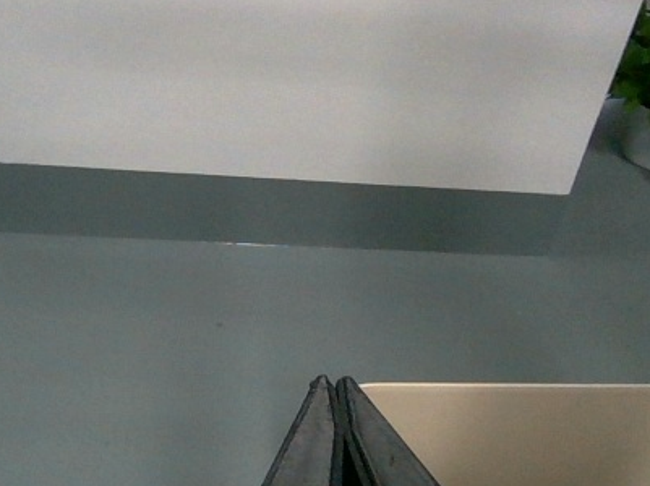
which one is more distant the spot at (354,353) or the spot at (598,483) Answer: spot at (354,353)
Estimate the camera's range to the spot at (634,132). (Unit: centimeters) Answer: 148.5
Depth check: which is nearer the camera, the spot at (312,363) or the spot at (566,185)? Answer: spot at (312,363)
From the camera, how far is the spot at (618,42) in centimeters? Answer: 91.2
For this image, determine the depth of the spot at (581,110). (Unit: centimeters) Answer: 96.2
Quick check: how far is the spot at (598,483) from the spot at (312,363) in centimeters? Answer: 37.0
From the spot at (581,110), how far is the spot at (634,132) in centimeters? Answer: 61.1
